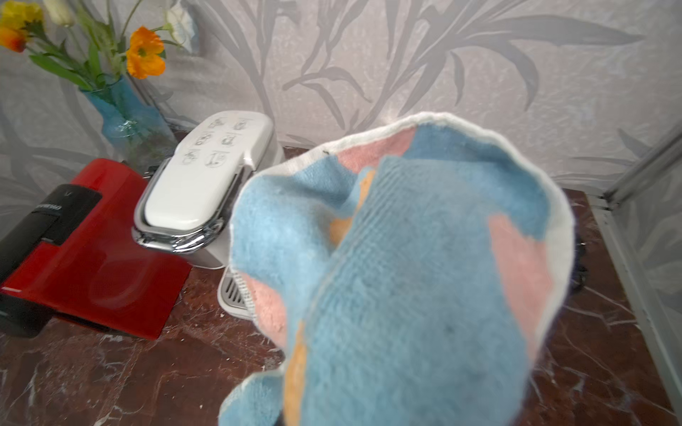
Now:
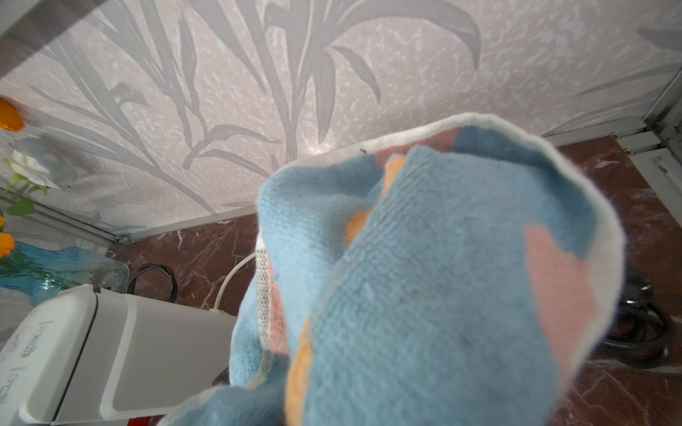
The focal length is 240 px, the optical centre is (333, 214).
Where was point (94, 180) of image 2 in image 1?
[197, 62]
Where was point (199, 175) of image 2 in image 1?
[289, 100]
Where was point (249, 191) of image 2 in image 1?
[317, 132]
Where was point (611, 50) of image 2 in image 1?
[601, 136]
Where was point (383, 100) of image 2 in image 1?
[459, 104]
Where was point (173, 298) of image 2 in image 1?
hidden
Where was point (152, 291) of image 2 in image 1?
hidden
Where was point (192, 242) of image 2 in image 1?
hidden
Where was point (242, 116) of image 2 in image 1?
[359, 69]
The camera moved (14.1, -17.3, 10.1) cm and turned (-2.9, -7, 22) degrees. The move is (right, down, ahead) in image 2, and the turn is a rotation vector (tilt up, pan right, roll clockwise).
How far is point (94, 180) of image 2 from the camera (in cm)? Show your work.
Same point in image 1: (197, 62)
Lens distortion: small, but non-square pixels can throw off triangulation
Depth ≈ 51.3 cm
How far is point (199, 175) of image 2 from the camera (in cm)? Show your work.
Same point in image 1: (289, 100)
Lens distortion: small, but non-square pixels can throw off triangulation
Depth ≈ 49.3 cm
